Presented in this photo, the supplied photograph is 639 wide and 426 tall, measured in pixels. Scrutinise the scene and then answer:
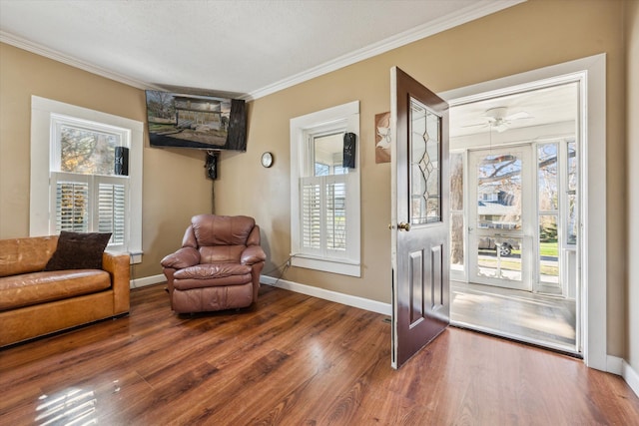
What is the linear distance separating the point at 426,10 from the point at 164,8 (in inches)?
84.3

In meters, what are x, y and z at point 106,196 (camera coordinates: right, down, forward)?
(-2.60, -0.21, 3.24)

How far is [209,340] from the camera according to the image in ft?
6.98

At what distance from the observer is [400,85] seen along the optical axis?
1.77m

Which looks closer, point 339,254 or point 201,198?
point 339,254

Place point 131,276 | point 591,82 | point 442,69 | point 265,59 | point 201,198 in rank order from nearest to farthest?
point 591,82 → point 442,69 → point 265,59 → point 131,276 → point 201,198

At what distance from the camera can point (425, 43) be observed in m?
2.43

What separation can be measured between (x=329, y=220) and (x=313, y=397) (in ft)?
6.20

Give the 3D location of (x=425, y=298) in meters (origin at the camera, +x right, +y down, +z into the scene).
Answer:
(0.82, 0.66, 2.05)

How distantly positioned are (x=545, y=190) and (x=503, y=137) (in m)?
0.90

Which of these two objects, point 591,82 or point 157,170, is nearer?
point 591,82

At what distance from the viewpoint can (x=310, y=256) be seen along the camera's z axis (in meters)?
3.26

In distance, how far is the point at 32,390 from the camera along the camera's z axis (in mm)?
1539

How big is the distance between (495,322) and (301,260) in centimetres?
211

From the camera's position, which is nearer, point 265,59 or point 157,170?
point 265,59

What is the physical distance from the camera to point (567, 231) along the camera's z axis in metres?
3.38

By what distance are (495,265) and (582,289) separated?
7.07 ft

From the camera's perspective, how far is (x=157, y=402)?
1437 mm

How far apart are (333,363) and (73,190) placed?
3380 millimetres

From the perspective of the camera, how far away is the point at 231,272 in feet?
8.63

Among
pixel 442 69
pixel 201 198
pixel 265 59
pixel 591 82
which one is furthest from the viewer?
pixel 201 198

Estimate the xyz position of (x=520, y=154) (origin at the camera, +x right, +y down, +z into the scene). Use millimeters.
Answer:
(2800, -820, 3693)

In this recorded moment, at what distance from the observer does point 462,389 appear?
155 cm
